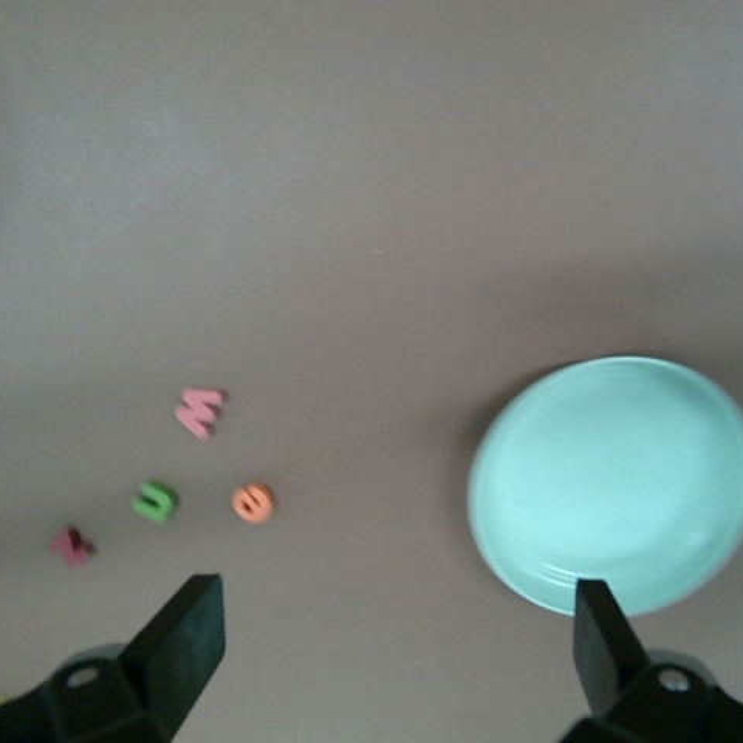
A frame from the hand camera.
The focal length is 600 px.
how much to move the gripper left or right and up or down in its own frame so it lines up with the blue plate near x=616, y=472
right: 13.8 cm, down: 4.2 cm
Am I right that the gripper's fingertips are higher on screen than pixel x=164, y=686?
yes
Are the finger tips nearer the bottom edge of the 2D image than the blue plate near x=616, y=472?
yes
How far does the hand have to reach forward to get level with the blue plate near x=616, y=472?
approximately 26.2 cm
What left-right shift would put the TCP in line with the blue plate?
right: 13.8 cm
